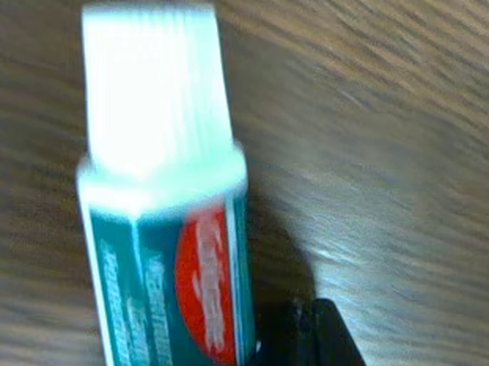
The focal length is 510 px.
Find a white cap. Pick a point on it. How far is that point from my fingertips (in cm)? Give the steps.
Where the fingertips would meet: pixel (308, 326), depth ≈ 9.5 cm
White cap: pixel (159, 120), depth ≈ 7.2 cm
Forward = object depth - fingertip depth = 7.2 - 9.5 = -2.3 cm
Right of the fingertips ≈ -2.1 cm
Down from the fingertips ≈ -3.7 cm
Distance = √(forward² + right² + down²) = √((-2.3)² + (-2.1)² + (-3.7)²) = 4.8 cm
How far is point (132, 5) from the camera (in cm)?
7.4
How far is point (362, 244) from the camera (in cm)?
9.9
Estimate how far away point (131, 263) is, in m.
0.072
